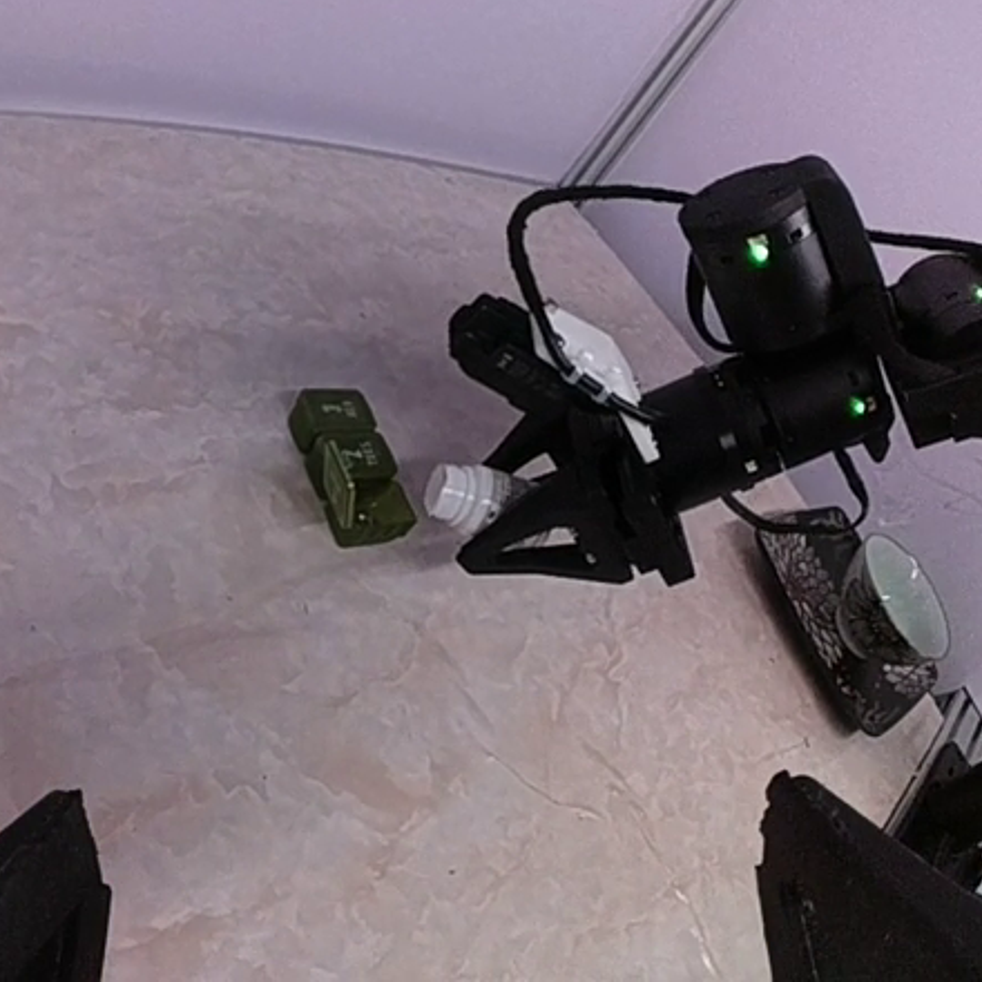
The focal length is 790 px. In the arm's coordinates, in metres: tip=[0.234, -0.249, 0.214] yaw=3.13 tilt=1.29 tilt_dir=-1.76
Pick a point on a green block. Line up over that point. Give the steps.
Green block: pixel (324, 411)
Spot straight below the gripper: (136, 964)
Error right in the picture ≈ 0.044 m
Error up in the picture ≈ 0.275 m
Picture right, in the arm's axes = (cos(yaw), sin(yaw)) = (cos(3.13), sin(3.13)) = (-1.000, 0.012)
Picture up, in the arm's axes = (-sin(yaw), cos(yaw)) = (-0.012, -1.000)
Move = error right × picture right + error up × picture up = 0.044 × (-1.000, 0.012) + 0.275 × (-0.012, -1.000) = (-0.047, -0.274) m
New position = tip + move = (0.234, -0.249) + (-0.047, -0.274) = (0.187, -0.523) m
Distance to move = √((-0.047)² + (-0.274)²) = 0.278 m
Lined up before the move (within 0.02 m)? 0.278 ≥ 0.02, so no
